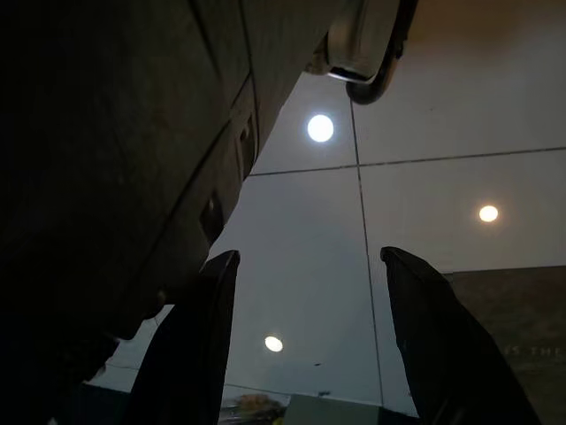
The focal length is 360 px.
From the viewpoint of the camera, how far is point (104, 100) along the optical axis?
0.232 ft

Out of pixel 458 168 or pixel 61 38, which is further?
pixel 458 168

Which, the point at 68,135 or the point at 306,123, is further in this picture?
the point at 306,123

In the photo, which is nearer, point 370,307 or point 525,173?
point 525,173

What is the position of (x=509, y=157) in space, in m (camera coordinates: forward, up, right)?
(0.542, 0.071, 0.345)

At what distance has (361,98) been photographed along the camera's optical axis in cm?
48.2

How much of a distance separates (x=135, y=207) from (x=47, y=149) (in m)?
0.021

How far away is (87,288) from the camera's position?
0.065 metres

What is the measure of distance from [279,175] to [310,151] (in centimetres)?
8.2

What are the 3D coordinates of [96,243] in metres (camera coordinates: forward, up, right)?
(0.064, -0.007, -0.034)

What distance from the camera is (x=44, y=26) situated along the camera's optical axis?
0.049 metres

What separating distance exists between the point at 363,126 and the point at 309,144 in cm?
9.7

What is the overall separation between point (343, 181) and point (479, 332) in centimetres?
57.4

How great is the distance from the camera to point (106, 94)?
7.0 cm

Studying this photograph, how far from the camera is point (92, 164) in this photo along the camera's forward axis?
72 millimetres

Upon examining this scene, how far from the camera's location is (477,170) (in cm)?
56.3

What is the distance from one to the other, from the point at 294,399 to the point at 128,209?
101.9cm

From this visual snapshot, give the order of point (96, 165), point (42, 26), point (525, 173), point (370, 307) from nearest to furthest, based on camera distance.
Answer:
1. point (42, 26)
2. point (96, 165)
3. point (525, 173)
4. point (370, 307)

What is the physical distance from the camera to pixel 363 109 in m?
0.575

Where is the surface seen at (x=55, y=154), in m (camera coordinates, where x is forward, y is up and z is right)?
(0.062, 0.009, -0.040)

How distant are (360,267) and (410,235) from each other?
123 mm

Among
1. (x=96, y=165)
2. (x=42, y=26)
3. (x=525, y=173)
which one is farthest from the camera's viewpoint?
(x=525, y=173)

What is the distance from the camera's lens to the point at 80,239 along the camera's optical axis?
0.201 feet
